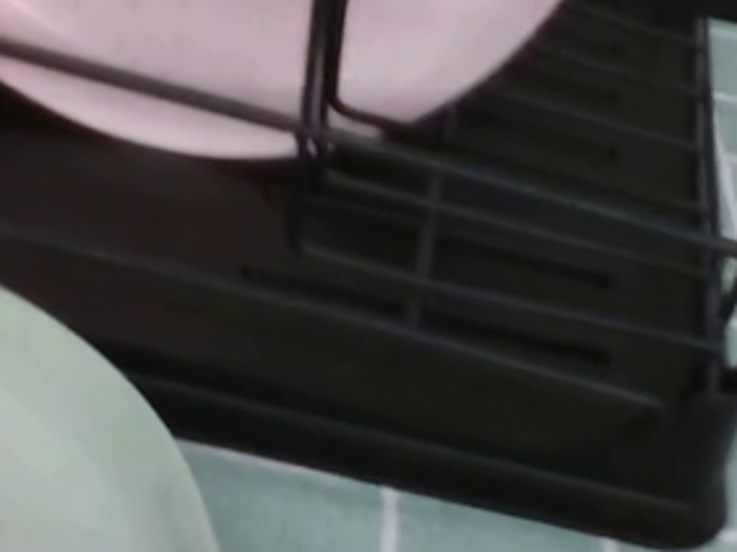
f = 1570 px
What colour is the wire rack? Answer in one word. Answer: Black
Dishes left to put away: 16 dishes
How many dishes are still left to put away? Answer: 16 dishes
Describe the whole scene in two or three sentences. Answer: A black wire rack sits on a dark tray, with a round pink dish at the top of the view. The curved edge of a pale green object shows at the lower left. Underneath is a blue-green tiled surface with light lines between the tiles.
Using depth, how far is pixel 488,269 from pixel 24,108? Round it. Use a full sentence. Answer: The actual distance between pixel 488,269 and pixel 24,108 is close to 13 cm.
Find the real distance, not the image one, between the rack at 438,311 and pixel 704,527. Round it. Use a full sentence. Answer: The real-world distance between the rack at 438,311 and pixel 704,527 is approximately 8 cm.
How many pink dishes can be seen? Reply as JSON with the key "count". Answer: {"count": 1}
